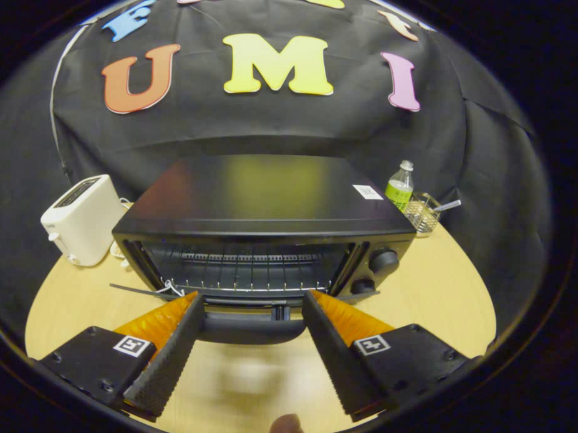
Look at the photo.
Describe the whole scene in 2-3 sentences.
A black toaster oven sits in the middle of a light wood table with a rounded edge, with a white toaster on the left and a green-labelled bottle and a wire basket on the right. Behind it hangs a black cloth with colourful letters, including a large U, M and I. The gripper's two fingers reach in from the bottom of the frame.

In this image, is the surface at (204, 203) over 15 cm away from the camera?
yep

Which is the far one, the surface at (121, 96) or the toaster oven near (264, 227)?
surface at (121, 96)

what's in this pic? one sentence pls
A wrist-camera view of a two-fingered gripper in front of a black toaster oven on a light wood table, with a white toaster and a bottle beside it.

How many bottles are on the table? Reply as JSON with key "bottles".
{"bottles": 1}

